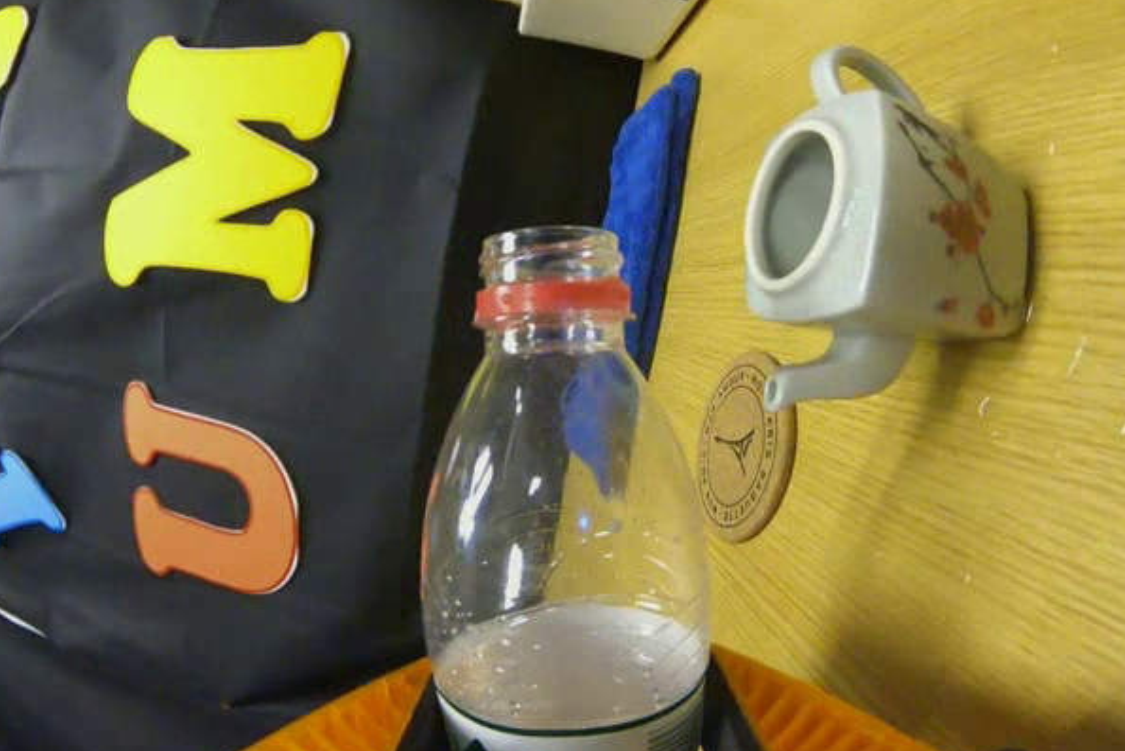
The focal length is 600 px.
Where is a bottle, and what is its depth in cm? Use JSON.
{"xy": [560, 517], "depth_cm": 9.2}
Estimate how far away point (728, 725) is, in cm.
9.4
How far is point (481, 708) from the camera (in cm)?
8.9
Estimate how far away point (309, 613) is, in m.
0.687
